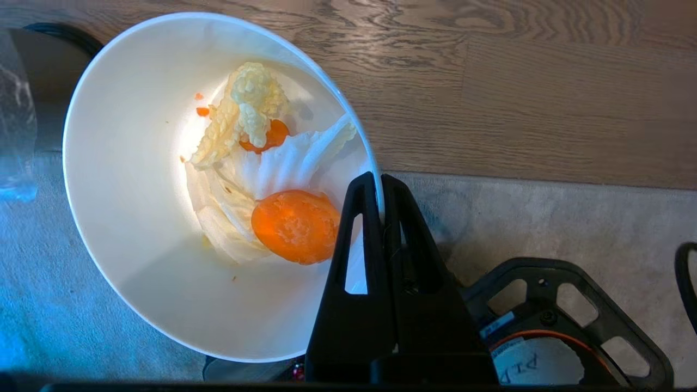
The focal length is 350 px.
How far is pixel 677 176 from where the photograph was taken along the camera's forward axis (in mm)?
726

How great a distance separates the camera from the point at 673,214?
2.471ft

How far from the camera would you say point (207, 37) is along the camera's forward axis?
4.70 inches

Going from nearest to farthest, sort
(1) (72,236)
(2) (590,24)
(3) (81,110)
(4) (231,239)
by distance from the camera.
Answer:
(3) (81,110) < (4) (231,239) < (2) (590,24) < (1) (72,236)

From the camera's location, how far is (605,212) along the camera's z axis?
2.463 ft

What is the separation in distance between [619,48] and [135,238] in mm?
832

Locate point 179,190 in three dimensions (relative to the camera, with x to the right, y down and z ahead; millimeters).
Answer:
(-80, -4, 163)

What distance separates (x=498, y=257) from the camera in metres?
0.795

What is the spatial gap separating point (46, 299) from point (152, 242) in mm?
945

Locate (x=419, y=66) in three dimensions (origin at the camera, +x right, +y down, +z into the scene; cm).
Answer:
(12.8, -24.8, 65.3)

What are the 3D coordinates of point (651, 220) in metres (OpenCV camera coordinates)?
(0.660, 0.048, 0.757)

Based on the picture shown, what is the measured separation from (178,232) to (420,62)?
1.969 ft

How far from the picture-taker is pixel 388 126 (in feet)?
2.265

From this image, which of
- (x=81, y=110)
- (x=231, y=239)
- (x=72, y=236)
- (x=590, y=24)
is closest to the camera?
(x=81, y=110)

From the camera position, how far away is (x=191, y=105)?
15.2 centimetres

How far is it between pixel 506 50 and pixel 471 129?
15.4 cm

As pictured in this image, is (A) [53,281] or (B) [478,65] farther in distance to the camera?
(A) [53,281]

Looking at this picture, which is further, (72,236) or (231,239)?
(72,236)

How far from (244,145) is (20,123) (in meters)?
0.481

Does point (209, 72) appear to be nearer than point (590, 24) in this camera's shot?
Yes

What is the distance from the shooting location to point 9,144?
0.441 metres

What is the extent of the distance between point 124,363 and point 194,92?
39.49 inches

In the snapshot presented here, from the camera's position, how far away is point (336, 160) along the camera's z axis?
5.77 inches
